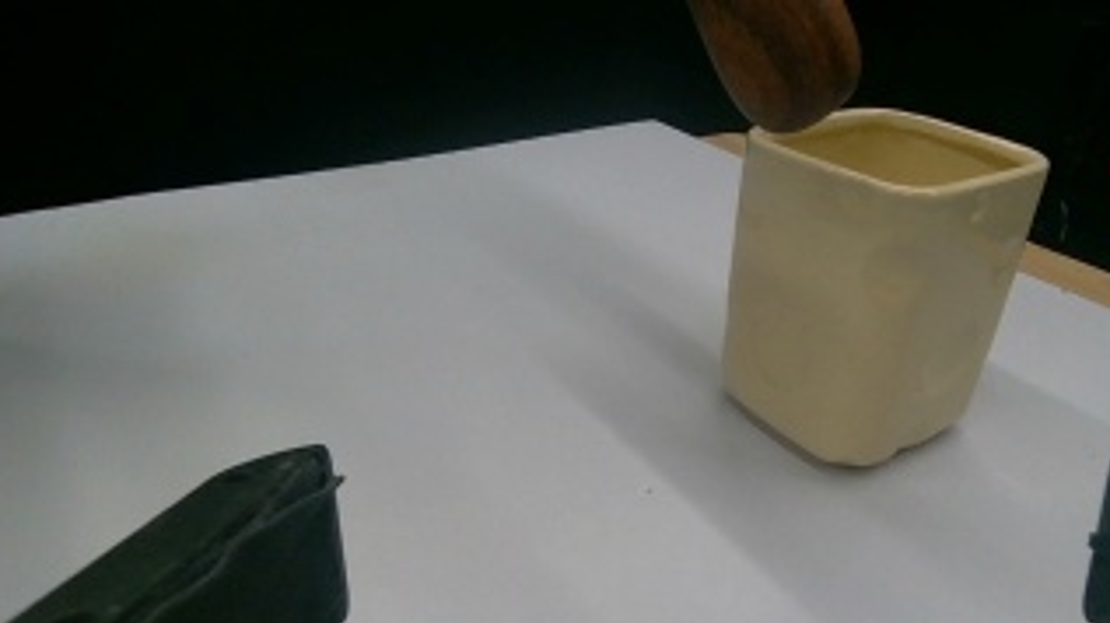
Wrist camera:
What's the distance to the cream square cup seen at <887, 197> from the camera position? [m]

Roughly 0.221 metres.

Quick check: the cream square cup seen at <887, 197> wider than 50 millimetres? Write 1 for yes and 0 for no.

1

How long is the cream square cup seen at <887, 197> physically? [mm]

Roughly 137 millimetres.

